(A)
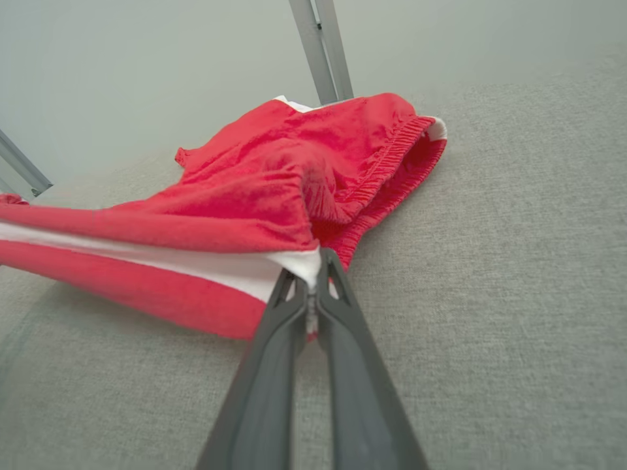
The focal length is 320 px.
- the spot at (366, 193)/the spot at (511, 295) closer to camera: the spot at (511, 295)
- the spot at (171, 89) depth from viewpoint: 745 millimetres
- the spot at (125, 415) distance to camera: 176 millimetres
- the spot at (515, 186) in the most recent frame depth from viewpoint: 200 millimetres
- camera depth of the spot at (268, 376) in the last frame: 62 millimetres
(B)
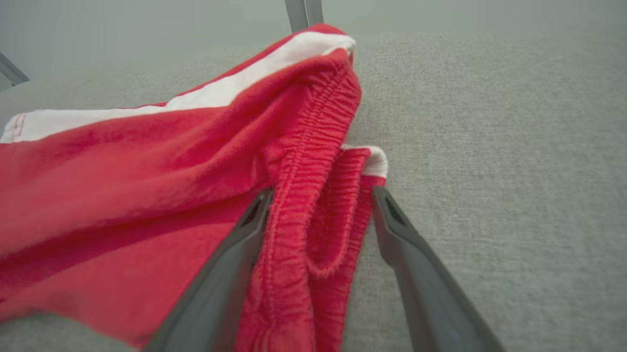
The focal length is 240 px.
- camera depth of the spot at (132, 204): 99 millimetres
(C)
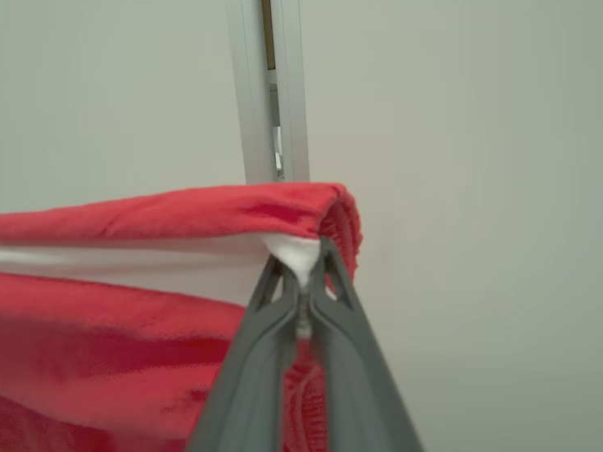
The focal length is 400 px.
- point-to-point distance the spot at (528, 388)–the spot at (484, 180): 242 millimetres
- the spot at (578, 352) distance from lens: 437 millimetres
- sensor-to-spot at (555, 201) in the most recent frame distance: 408 millimetres
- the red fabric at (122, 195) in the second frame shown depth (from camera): 101 millimetres
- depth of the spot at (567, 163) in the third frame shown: 399 millimetres
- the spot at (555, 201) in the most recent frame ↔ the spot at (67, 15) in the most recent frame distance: 614 millimetres
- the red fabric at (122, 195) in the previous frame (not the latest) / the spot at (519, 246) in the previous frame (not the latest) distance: 161 millimetres
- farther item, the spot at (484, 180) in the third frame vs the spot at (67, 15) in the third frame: the spot at (67, 15) in the third frame
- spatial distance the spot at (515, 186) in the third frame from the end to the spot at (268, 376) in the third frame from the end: 199 millimetres
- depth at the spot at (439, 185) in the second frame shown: 111 millimetres
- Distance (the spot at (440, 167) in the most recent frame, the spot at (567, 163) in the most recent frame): 119 millimetres
